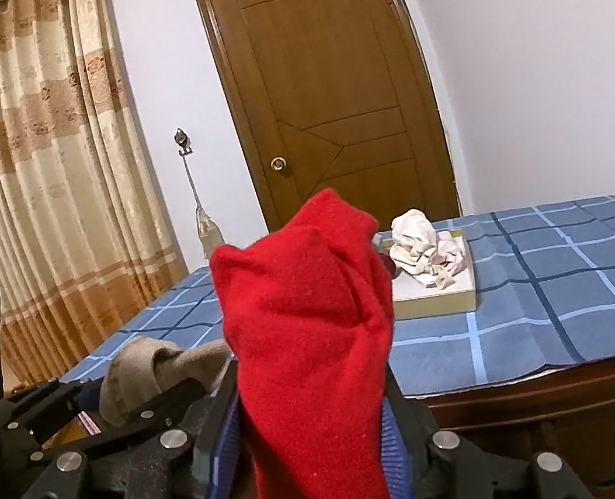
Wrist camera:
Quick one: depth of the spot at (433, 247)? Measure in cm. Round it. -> Around 50 centimetres.
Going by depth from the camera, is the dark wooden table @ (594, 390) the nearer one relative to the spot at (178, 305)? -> Yes
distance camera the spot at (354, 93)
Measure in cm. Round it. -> 146 centimetres or so.
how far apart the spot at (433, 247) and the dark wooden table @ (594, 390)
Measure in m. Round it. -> It comes to 0.30 metres.
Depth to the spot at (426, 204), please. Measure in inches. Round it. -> I'd say 63 inches.
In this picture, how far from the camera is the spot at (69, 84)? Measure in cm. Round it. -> Maybe 125 centimetres.
